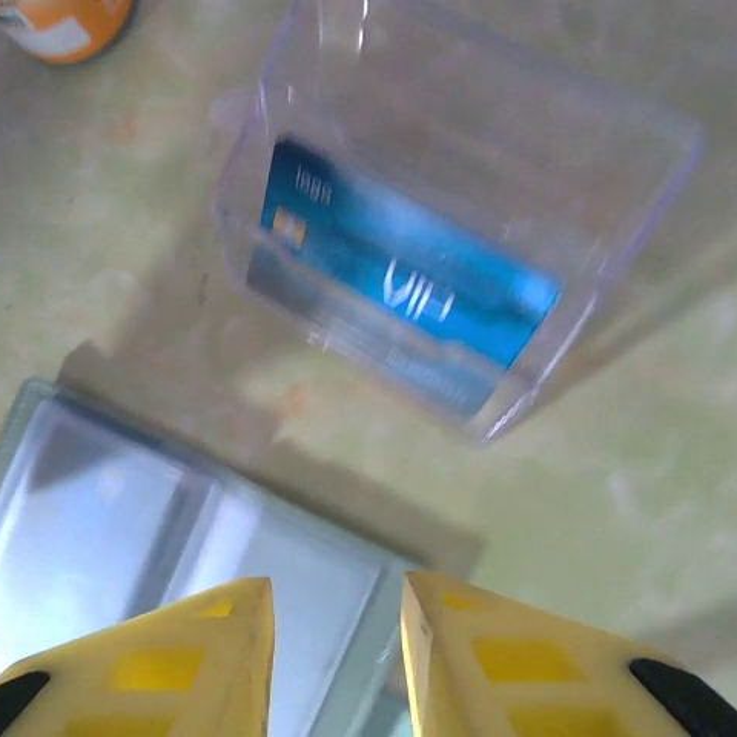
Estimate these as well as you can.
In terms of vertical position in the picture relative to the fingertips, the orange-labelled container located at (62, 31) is further up.
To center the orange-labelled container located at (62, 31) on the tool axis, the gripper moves 95 mm left and 93 mm up.
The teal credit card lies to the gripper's right.
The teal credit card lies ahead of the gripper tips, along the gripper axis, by 89 mm.
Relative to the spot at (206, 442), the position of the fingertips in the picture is lower.
